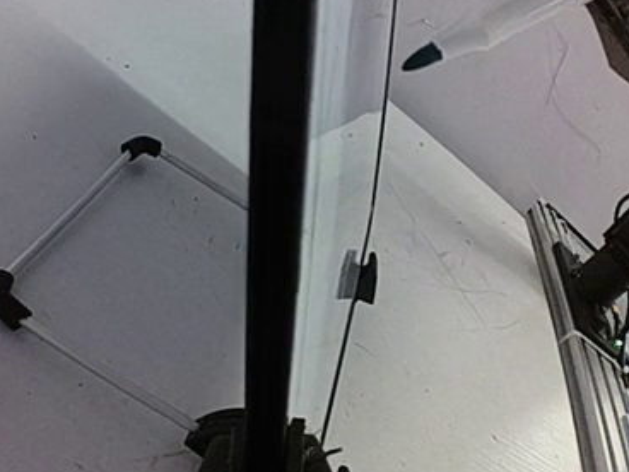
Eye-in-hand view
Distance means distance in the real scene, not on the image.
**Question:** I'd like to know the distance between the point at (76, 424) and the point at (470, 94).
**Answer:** 691 millimeters.

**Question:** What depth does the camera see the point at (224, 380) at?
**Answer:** 261 millimeters.

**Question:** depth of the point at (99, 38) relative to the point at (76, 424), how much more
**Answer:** 197 millimeters.

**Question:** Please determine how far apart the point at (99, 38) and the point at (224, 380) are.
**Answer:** 277 millimeters.

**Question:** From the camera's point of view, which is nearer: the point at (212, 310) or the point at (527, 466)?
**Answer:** The point at (212, 310).

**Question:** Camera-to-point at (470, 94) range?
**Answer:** 761 millimeters.

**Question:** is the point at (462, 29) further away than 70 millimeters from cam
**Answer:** Yes.

